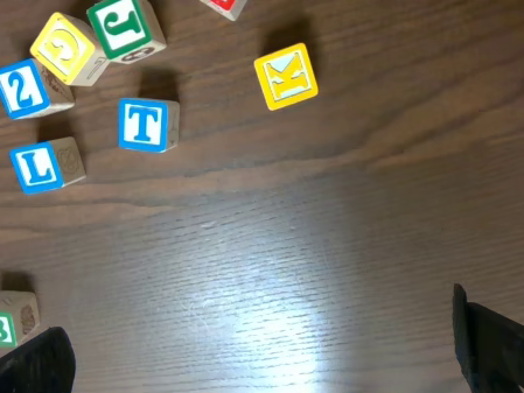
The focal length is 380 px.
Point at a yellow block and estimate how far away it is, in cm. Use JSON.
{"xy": [63, 48], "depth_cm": 22.2}
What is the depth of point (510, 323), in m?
0.078
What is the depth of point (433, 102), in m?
0.244
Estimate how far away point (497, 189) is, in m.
0.257
